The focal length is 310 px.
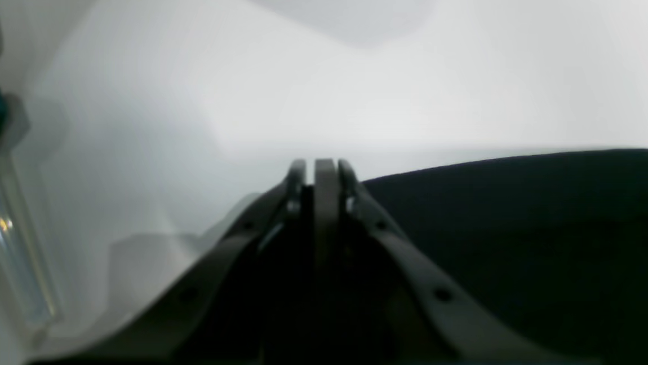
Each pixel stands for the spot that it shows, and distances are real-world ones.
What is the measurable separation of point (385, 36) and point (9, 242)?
24.8 cm

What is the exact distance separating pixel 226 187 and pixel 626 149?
0.752 feet

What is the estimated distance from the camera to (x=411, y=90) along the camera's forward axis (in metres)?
0.183

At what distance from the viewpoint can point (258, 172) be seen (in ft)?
0.580

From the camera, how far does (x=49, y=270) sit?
16.8 centimetres

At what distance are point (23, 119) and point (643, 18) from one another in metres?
0.380

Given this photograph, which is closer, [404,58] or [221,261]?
[221,261]

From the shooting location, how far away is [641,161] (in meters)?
0.172

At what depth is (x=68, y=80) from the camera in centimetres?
17.5

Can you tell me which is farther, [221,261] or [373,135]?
[373,135]

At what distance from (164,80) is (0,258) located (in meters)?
0.138

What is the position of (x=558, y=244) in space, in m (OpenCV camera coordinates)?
(0.123, 0.032, 0.162)

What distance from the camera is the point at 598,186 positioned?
16.4cm

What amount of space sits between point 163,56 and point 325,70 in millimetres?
97

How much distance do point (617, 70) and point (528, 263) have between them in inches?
5.31

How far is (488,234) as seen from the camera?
0.525 feet

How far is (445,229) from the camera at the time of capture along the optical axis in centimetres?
15.9

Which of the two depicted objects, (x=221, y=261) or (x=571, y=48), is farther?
(x=571, y=48)

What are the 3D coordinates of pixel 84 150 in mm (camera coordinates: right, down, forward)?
(-139, -18, 173)

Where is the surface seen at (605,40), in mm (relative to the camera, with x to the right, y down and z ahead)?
(173, -87, 188)

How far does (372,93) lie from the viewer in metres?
0.182
